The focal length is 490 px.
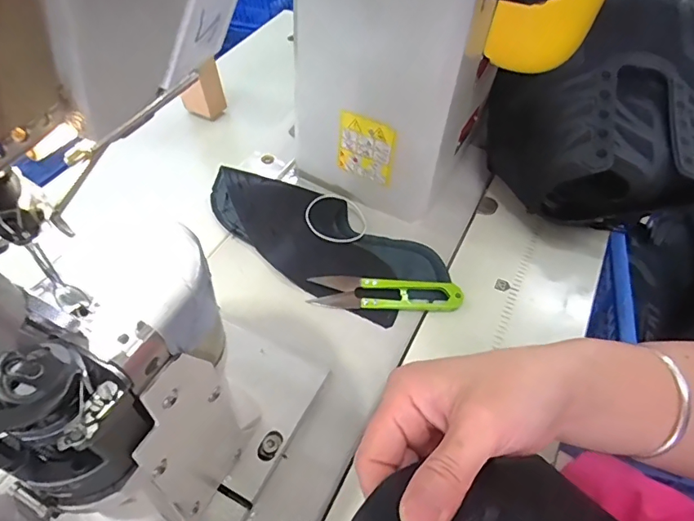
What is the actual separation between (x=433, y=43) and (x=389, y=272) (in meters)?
0.176

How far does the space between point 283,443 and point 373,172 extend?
22.7cm

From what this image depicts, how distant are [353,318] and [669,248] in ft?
2.194

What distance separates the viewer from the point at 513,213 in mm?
456

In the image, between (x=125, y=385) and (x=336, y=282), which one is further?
(x=336, y=282)

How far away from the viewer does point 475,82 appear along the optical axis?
0.400 metres

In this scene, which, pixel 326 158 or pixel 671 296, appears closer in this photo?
pixel 326 158

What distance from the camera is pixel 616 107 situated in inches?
16.79

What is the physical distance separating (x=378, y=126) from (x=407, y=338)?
16.5 cm

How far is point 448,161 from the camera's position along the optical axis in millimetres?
448

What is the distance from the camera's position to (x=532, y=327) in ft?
1.218

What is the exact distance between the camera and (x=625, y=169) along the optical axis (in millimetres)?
397

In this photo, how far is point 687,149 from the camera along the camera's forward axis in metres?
0.397

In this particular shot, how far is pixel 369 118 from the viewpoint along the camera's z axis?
37.8 cm

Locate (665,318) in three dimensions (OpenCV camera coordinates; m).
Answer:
(0.478, 0.086, 0.731)

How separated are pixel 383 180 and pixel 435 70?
109 mm

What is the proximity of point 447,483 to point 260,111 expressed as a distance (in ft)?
1.593

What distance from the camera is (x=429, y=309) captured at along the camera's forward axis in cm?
38.3

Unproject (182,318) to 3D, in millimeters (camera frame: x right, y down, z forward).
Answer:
(-59, 21, 174)

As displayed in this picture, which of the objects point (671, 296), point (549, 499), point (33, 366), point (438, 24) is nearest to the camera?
point (33, 366)

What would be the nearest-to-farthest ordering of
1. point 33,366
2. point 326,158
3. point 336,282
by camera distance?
point 33,366
point 336,282
point 326,158

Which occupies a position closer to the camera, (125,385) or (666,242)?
(125,385)

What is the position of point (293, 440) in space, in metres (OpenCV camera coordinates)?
(-0.034, 0.116, 0.313)
